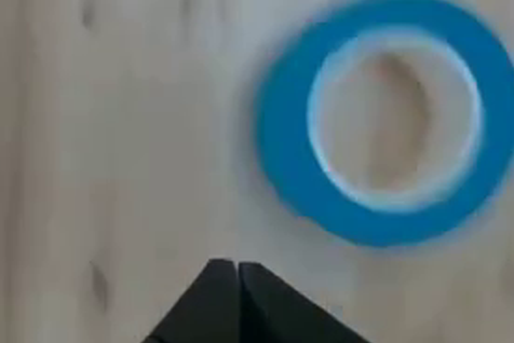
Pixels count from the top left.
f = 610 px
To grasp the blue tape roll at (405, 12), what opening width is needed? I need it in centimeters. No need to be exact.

7 centimeters

